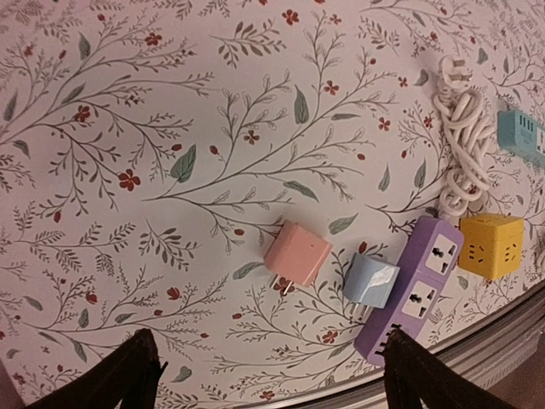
Operator: Which side of the image should the purple power strip at (428, 257) move toward to become horizontally centred?
Robot: Left
Operator: Toward the pink plug at (298, 253): must the purple power strip at (428, 257) shift left or right in the frame?
Robot: Left
Operator: Is rightward gripper motion going to take it away from the yellow cube adapter at (490, 253)? (Y/N)
Robot: N
Operator: With the pale blue plastic charger block at (371, 277) as the goal, is the required motion of the yellow cube adapter at (490, 253) to the left or to the right in the image?
Robot: Left
